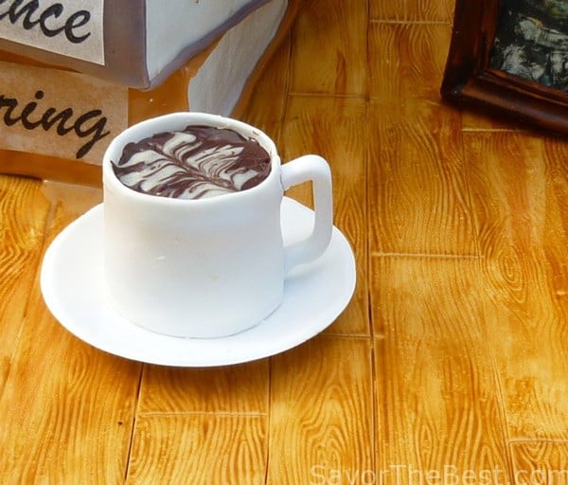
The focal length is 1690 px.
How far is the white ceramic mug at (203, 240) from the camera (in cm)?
59.4
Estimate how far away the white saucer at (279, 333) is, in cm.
61.2
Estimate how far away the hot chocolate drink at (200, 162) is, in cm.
60.3
